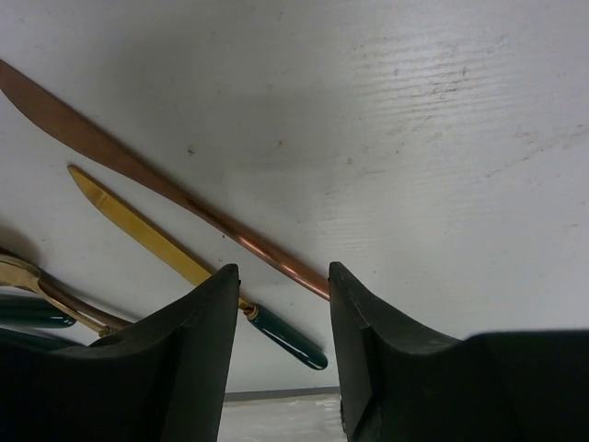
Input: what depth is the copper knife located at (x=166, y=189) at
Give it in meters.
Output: The depth is 0.145 m.
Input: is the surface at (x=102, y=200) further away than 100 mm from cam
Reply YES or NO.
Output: YES
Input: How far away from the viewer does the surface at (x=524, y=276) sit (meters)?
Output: 0.201 m or so.
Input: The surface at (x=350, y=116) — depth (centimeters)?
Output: 12.7 cm, roughly.
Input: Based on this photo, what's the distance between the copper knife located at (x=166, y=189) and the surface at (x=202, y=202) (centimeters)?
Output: Around 1.5 cm, point to point.
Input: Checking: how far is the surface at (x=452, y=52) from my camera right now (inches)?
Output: That's 4.4 in.
